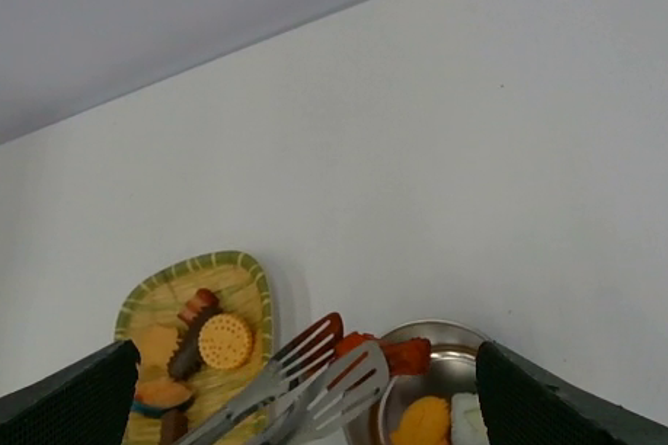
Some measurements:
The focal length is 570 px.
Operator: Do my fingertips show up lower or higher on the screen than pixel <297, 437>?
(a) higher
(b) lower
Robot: (a)
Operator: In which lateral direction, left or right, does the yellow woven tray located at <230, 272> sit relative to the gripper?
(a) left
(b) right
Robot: (a)
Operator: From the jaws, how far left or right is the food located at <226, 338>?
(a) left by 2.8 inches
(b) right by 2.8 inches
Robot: (a)
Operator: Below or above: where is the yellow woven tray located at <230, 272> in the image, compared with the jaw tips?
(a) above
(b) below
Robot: (a)
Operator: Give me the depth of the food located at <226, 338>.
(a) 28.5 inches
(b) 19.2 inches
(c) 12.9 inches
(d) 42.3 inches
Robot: (b)
